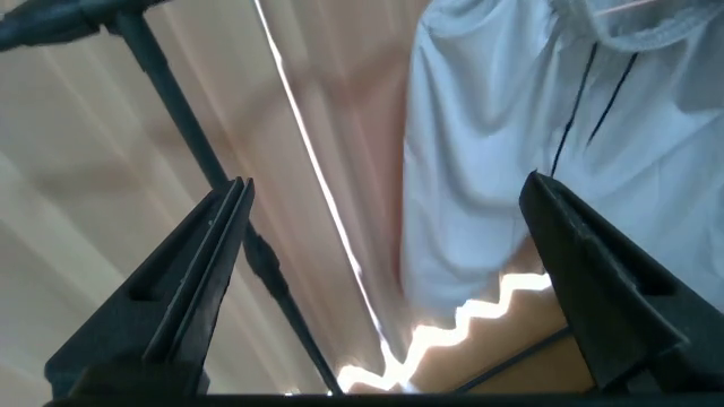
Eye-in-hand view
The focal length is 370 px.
Prompt: is the spot at pixel (384, 289) more distant from the lens than the spot at pixel (410, 340)
Options: Yes | No
Response: No

Prompt: Give me the range from the camera to the spot at pixel (420, 373).
Options: 0.513m | 1.109m
Response: 1.109m

Prompt: Find the distance between the spot at pixel (299, 169) and the spot at pixel (485, 319).
Options: 0.856m | 1.945m | 1.291m
Response: 0.856m

Prompt: how far between the spot at pixel (410, 340) and the spot at pixel (384, 289)
Options: 1.365m | 0.630m | 0.291m | 0.134m
Response: 0.291m

Prompt: Which has the larger distance to the camera, the spot at pixel (485, 319) or the spot at pixel (299, 169)?
Options: the spot at pixel (485, 319) | the spot at pixel (299, 169)
Response: the spot at pixel (485, 319)

Prompt: Compute the depth of the spot at pixel (499, 295) in camera coordinates.
Options: 1.216m | 0.259m | 0.561m | 0.120m
Response: 1.216m

Prompt: How far is the spot at pixel (420, 373) to the spot at pixel (522, 355)?
Options: 0.103m | 0.177m | 0.523m | 0.304m
Response: 0.304m

Prompt: Depth estimate for the spot at pixel (522, 355), please.
Options: 1.069m | 1.672m | 2.616m
Response: 1.069m

